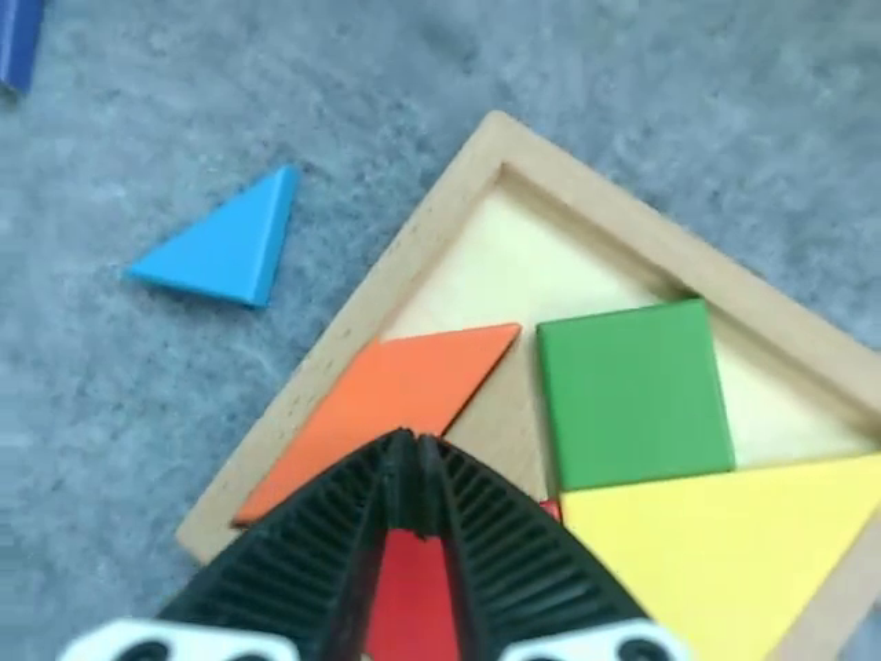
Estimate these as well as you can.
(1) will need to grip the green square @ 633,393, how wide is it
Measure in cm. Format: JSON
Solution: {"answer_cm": 3.5}
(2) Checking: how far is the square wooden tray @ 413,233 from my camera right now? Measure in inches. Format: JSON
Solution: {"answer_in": 5.4}
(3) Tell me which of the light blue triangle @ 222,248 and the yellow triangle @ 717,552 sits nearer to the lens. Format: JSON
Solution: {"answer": "yellow triangle"}
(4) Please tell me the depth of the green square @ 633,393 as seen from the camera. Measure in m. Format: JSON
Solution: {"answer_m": 0.126}
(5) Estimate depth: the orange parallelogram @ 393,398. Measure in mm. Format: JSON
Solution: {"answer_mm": 133}
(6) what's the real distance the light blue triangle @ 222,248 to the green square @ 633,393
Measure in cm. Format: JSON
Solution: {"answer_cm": 9.6}
